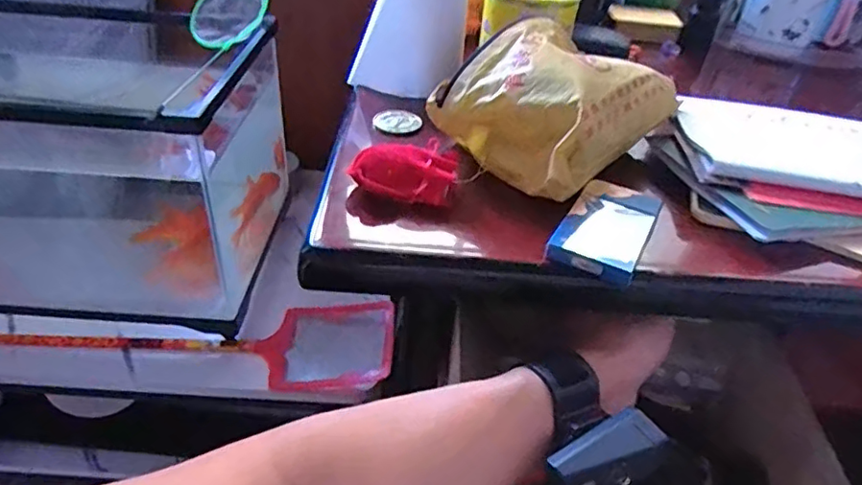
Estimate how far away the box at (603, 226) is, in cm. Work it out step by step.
Edge pixels: (618, 185), (587, 273)
True size: about 6.5 cm
Size in pixels = sqrt((618 - 587)^2 + (273 - 185)^2) = 93 px
Focal length: about 590 px
Depth = focal length * true size / size in pixels = 590 * 6.5 / 93 = 41.2 cm
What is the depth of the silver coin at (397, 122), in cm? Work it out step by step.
Edge pixels: (371, 122), (423, 122)
True size: about 4.7 cm
Size in pixels = 423 - 371 = 52 px
Depth = focal length * true size / size in pixels = 590 * 4.7 / 52 = 53.3 cm
